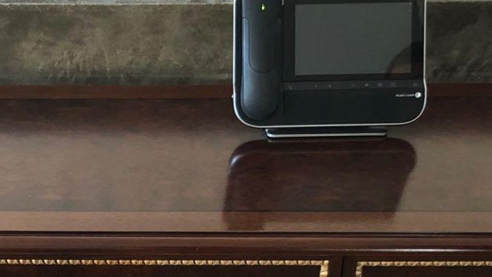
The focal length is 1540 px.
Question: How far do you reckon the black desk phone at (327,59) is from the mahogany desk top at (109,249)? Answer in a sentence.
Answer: I'd say 41 cm.

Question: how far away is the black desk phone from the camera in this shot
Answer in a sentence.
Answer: It's about 198 cm away.

